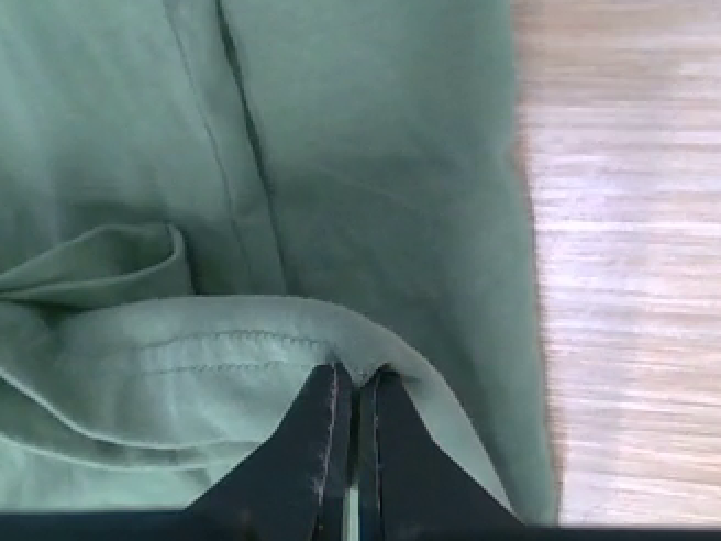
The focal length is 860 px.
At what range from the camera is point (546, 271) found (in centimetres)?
22.3

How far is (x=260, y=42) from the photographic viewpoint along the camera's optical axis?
0.206m

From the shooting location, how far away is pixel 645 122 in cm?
19.8

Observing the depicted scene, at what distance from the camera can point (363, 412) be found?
11.9 centimetres

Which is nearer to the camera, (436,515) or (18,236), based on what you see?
(436,515)

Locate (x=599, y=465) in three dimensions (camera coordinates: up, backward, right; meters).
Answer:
(-0.057, -0.248, 0.069)

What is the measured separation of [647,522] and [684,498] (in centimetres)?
1.4

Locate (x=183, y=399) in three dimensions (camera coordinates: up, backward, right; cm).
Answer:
(-2.6, -17.5, -3.6)

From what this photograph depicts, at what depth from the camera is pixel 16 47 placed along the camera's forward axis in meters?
0.215

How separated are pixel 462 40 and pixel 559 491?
0.139 metres

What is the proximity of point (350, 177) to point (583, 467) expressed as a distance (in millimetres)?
111

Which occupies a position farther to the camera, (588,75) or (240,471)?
(588,75)

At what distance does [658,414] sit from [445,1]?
4.94 inches

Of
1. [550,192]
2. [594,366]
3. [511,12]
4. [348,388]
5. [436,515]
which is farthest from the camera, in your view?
[594,366]

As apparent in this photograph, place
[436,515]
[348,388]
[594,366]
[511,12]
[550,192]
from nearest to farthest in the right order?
[436,515]
[348,388]
[511,12]
[550,192]
[594,366]

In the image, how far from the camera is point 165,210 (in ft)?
0.753

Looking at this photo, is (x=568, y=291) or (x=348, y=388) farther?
(x=568, y=291)

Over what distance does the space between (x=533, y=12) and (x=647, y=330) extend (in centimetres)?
8.8

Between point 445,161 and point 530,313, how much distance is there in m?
0.047

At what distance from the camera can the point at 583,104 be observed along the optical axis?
200 mm

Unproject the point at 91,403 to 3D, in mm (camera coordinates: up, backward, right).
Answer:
(-29, -186, -58)

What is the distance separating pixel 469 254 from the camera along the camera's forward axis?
8.58 inches

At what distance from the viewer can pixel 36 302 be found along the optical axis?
0.207 m
